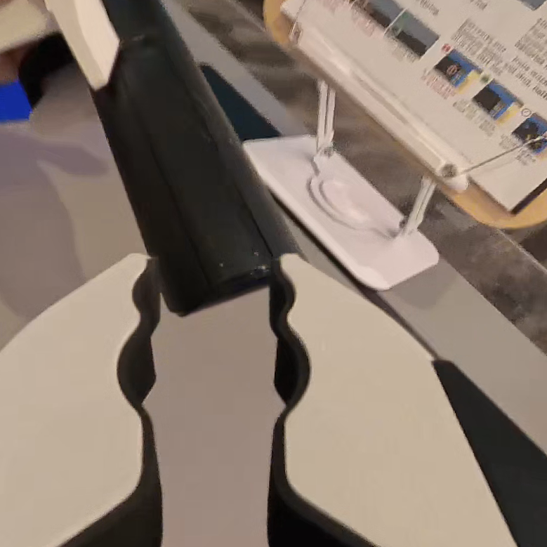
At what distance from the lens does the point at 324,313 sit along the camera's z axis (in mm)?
108

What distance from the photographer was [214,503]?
32.4cm

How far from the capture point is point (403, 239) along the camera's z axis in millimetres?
658

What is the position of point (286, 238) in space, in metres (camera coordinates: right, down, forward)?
(0.003, -0.010, 0.166)

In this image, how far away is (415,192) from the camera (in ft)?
8.906

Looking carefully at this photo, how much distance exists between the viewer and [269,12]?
1.833 ft

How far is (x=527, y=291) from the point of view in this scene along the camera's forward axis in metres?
2.533

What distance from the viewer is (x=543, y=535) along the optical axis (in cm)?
7.0

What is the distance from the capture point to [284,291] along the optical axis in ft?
0.379

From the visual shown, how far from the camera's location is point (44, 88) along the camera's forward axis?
26.9 cm
